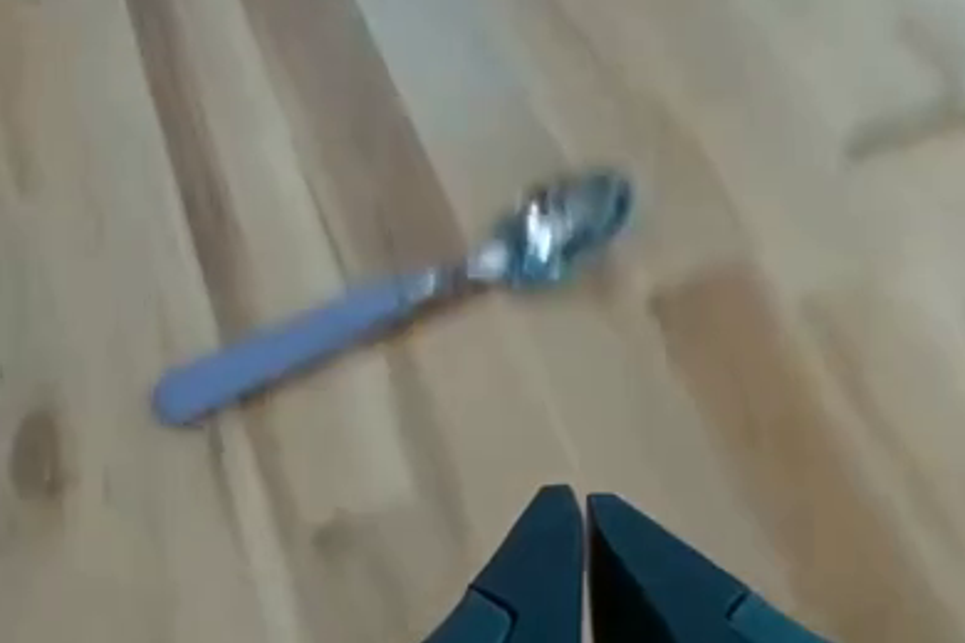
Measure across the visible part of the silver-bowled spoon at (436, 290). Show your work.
Physical size: about 16.5 cm
Opposite edges: (170, 425), (632, 192)
Size in the image = sqrt((632 - 170)^2 + (425 - 192)^2) = 517 px
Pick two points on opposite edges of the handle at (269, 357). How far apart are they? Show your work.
Physical size: about 9.6 cm
Opposite edges: (154, 408), (432, 285)
Size in the image = sqrt((432 - 154)^2 + (408 - 285)^2) = 304 px
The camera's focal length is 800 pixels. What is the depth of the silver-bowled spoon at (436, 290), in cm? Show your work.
Distance from the camera = focal length * physical size / size in the image = 800 * 16.5 / 517 = 25.5 cm
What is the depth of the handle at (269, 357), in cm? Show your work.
Distance from the camera = focal length * physical size / size in the image = 800 * 9.6 / 304 = 25.3 cm
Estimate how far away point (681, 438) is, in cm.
23.9
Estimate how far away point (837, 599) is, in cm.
21.8
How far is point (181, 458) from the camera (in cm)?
25.0
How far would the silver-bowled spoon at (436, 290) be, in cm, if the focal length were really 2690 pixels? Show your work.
Distance from the camera = focal length * physical size / size in the image = 2690 * 16.5 / 517 = 85.9 cm
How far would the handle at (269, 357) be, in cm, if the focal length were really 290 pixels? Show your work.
Distance from the camera = focal length * physical size / size in the image = 290 * 9.6 / 304 = 9.2 cm
